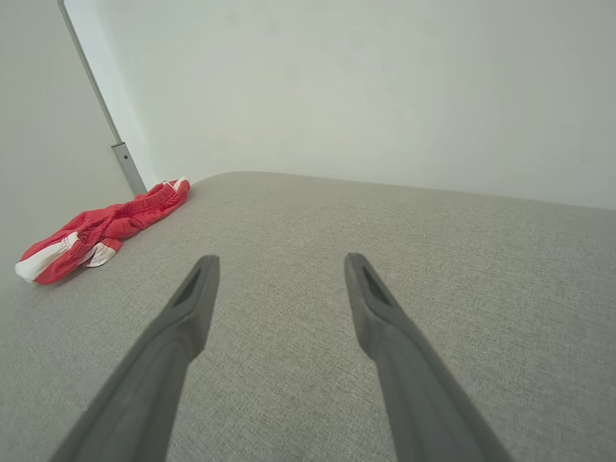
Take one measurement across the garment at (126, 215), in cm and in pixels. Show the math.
True size ~ 25.8 cm
Edges: (29, 281), (183, 177)
Apparent size = sqrt((183 - 29)**2 + (281 - 177)**2) = 186 px
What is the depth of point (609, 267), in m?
0.22
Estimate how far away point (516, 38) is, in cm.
39.5
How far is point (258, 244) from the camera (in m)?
0.33
